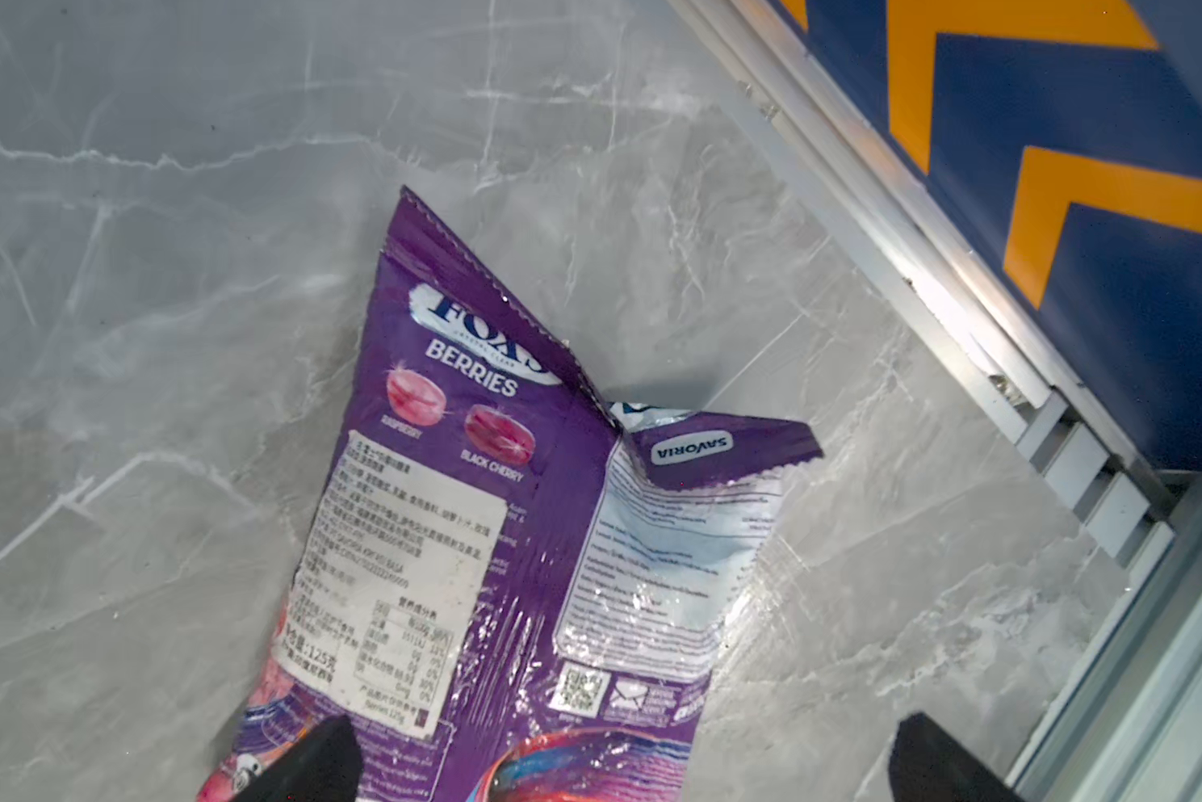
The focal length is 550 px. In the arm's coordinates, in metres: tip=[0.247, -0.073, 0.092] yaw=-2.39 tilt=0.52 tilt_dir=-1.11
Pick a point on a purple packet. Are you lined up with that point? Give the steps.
Purple packet: pixel (537, 537)
Going straight down, the gripper lands at: (591, 662)
Error right in the picture ≈ -0.013 m
Error up in the picture ≈ 0.029 m
Picture right, in the arm's axes = (cos(yaw), sin(yaw)) = (cos(-2.39), sin(-2.39)) = (-0.731, -0.683)
Picture up, in the arm's axes = (-sin(yaw), cos(yaw)) = (0.683, -0.731)
Move = error right × picture right + error up × picture up = -0.013 × (-0.731, -0.683) + 0.029 × (0.683, -0.731) = (0.029, -0.012) m
Goal = tip + move = (0.247, -0.073) + (0.029, -0.012) = (0.276, -0.085) m
Distance to move = √(0.029² + (-0.012)²) = 0.031 m
Lined up (within 0.02 m)? 0.031 ≥ 0.02, so no
